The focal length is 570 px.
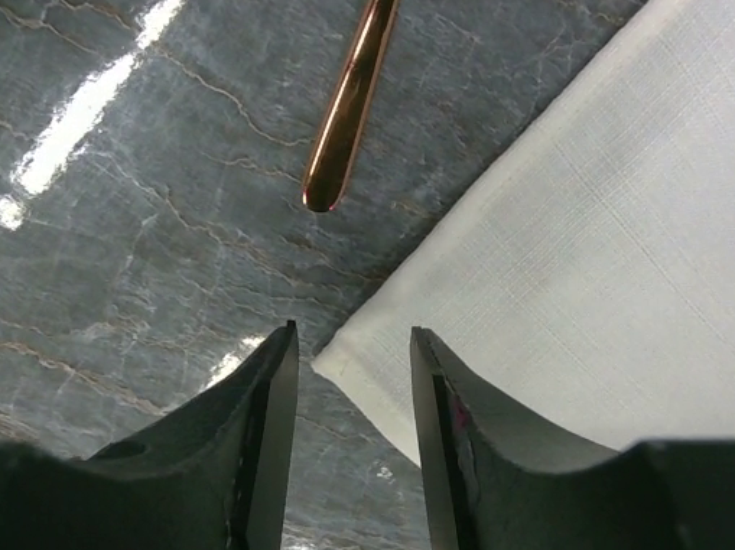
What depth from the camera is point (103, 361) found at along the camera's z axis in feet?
0.53

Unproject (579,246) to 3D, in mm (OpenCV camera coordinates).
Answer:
(63, -9, 168)

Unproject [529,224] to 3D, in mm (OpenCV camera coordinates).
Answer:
(47, -15, 164)

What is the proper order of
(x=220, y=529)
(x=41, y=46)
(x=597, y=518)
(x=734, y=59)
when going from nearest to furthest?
1. (x=597, y=518)
2. (x=220, y=529)
3. (x=41, y=46)
4. (x=734, y=59)

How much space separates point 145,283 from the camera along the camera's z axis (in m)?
0.15

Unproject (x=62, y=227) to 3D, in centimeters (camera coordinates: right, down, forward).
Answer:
(-8.1, -1.3, 14.7)

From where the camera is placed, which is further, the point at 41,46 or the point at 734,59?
the point at 734,59

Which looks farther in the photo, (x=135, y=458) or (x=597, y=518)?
(x=135, y=458)

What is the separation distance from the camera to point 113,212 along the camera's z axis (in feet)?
0.48

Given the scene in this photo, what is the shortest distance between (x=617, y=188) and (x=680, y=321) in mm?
53

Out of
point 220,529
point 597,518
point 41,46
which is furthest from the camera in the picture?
point 41,46

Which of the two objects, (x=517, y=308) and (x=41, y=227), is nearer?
(x=41, y=227)

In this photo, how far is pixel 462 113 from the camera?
0.494 ft

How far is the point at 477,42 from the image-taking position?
14.5 centimetres

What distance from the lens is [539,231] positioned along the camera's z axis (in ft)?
0.54

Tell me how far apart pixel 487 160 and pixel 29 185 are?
0.398 ft

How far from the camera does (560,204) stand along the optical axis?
0.16m

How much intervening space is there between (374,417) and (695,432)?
11.5 cm

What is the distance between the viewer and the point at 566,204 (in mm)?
163

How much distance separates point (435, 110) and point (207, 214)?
67mm

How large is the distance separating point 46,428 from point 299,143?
0.11m

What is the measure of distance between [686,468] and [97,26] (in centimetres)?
14.8

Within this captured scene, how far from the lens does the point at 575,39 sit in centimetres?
14.7
